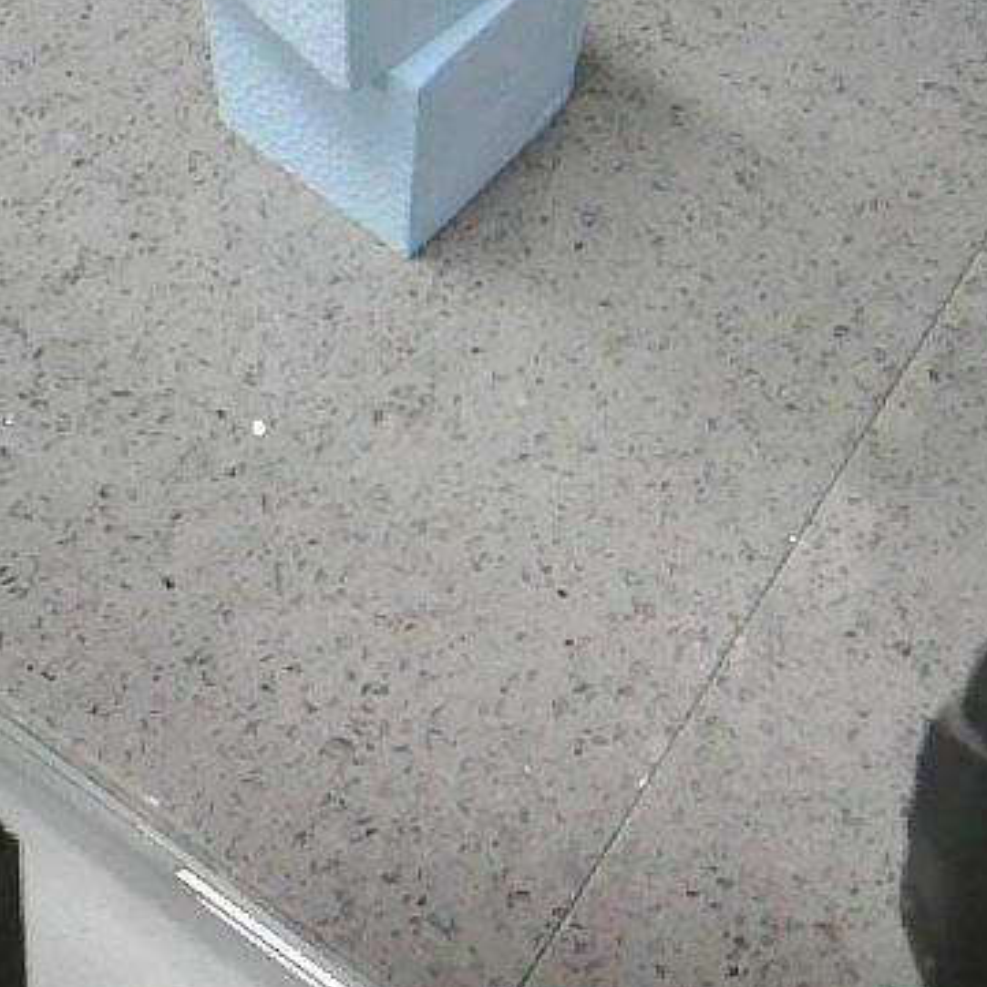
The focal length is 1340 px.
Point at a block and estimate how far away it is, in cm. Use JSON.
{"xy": [400, 149], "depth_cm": 27.7}
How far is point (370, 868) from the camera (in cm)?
25.5
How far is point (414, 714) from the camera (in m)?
0.27
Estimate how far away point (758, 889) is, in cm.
25.6
